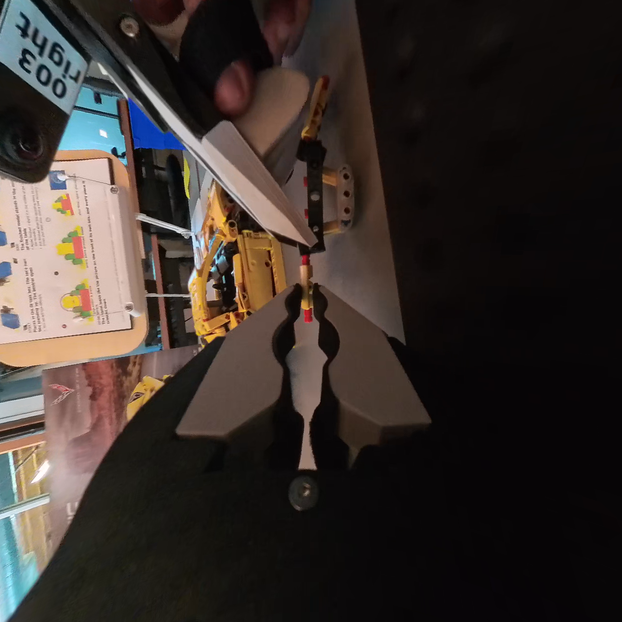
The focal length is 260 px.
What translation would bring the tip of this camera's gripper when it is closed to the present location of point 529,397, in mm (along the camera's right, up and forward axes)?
(54, -36, -88)

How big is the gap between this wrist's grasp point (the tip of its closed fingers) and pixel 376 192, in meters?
0.060

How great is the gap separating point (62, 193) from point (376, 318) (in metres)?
0.555

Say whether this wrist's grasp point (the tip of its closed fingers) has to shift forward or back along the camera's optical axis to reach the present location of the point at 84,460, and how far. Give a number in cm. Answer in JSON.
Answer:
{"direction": "forward", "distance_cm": 25.8}

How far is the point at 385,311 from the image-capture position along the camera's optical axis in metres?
0.134

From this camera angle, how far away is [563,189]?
2.15 inches

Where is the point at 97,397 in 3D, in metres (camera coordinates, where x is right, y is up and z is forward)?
(-0.355, -0.143, 0.433)

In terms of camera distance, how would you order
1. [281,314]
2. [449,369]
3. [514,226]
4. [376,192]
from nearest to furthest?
[514,226], [449,369], [281,314], [376,192]

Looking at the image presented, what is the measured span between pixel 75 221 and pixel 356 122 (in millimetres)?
501

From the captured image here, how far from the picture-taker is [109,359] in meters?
0.452

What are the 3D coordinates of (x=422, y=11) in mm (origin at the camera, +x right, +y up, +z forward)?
(34, 90, 79)

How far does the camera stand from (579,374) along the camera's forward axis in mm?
56

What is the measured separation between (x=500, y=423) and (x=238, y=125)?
0.490 ft

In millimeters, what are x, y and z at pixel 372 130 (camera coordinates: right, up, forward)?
(30, 89, 128)

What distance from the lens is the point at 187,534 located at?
44 mm

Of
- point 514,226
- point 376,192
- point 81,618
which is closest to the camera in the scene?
point 81,618

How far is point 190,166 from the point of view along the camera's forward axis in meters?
0.579

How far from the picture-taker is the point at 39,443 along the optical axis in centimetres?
191.8

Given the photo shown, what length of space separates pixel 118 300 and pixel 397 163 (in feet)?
1.604

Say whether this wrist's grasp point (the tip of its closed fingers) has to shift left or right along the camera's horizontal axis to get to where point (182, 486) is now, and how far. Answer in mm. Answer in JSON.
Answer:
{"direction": "left", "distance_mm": 25}

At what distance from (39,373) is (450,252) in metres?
4.607

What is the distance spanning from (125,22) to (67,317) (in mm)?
485

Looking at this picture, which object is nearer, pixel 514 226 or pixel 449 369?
pixel 514 226

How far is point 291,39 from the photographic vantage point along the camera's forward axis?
13.9cm

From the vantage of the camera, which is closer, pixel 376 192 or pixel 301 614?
pixel 301 614

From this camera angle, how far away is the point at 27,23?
11.6cm

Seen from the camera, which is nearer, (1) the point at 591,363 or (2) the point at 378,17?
(1) the point at 591,363
